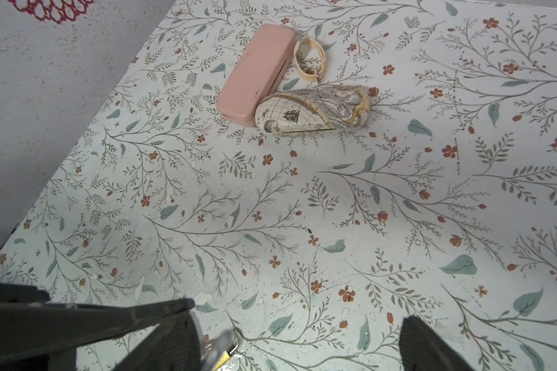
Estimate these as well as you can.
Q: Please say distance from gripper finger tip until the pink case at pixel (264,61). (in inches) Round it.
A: Approximately 15 inches.
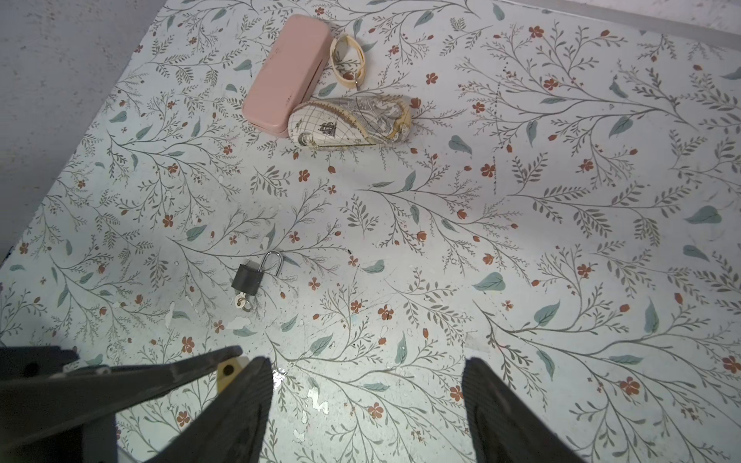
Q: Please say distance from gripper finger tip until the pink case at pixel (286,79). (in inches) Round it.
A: Approximately 14 inches.
